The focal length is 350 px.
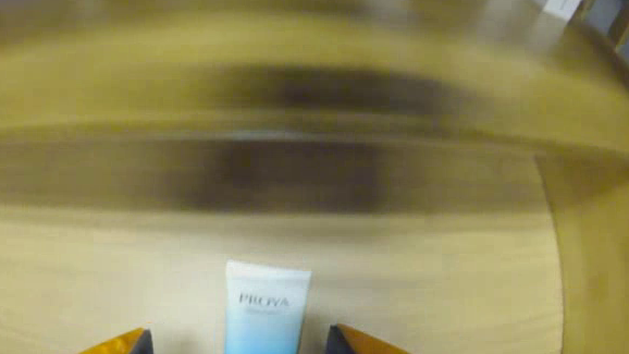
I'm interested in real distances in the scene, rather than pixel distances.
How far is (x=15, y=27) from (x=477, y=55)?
23.6 cm

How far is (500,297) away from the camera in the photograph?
20.1cm

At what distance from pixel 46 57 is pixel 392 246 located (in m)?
0.219

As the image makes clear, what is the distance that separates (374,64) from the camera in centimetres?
12.2

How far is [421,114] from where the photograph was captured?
11.2cm

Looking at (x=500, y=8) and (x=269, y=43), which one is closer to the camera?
(x=269, y=43)

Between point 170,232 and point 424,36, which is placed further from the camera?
point 170,232

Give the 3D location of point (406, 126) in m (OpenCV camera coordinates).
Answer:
(0.030, -0.019, 0.110)

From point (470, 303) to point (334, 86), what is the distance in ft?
0.586

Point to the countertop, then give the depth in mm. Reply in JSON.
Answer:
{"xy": [233, 19], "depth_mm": 128}

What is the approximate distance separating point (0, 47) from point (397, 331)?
0.286m

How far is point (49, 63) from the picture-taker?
0.107m

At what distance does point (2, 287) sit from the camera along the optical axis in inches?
6.02

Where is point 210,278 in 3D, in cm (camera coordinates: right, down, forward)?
(-5.8, 6.6, 18.5)

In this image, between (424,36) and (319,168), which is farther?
(319,168)

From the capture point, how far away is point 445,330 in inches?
7.34

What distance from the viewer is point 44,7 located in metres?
0.132

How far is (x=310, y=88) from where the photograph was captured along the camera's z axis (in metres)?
0.111
